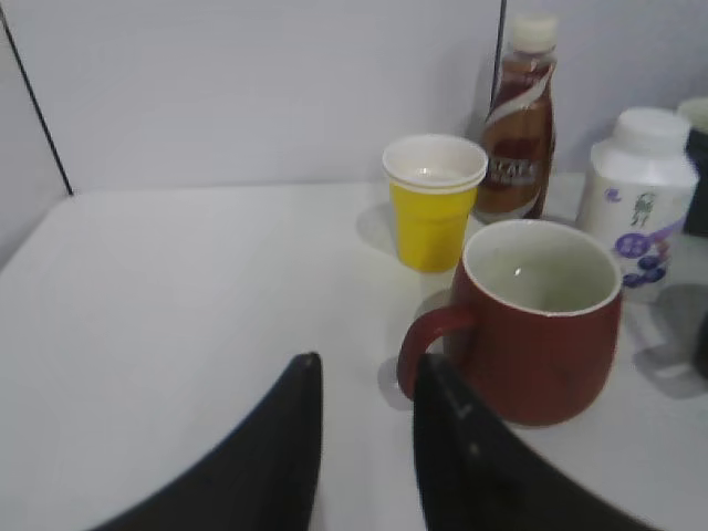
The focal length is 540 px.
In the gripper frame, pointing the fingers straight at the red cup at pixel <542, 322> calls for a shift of 8.4 cm right and 4.8 cm down.
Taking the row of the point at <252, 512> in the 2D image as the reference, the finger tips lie above it.
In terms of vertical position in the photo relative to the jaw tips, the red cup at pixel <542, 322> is further up.
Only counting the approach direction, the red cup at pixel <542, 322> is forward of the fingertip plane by 12.5 cm.
